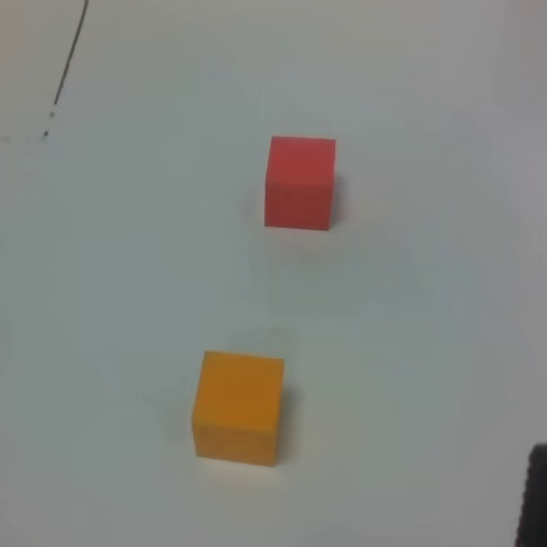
tool tip to the orange cube at (238,406) = 9.3 in
